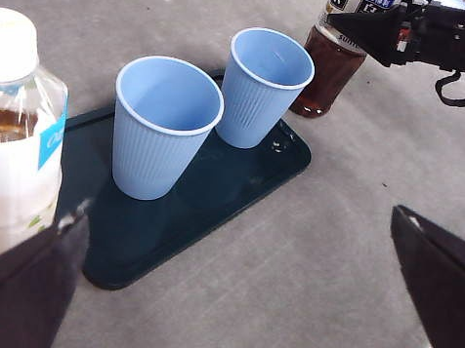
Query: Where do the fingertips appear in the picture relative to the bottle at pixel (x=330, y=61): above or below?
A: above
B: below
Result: B
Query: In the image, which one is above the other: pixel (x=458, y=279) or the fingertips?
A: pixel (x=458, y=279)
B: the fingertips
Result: B
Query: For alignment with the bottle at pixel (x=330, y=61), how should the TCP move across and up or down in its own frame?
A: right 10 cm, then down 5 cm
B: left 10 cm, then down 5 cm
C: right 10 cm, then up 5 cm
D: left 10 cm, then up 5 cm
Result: A
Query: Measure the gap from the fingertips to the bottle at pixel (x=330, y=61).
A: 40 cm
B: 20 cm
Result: A
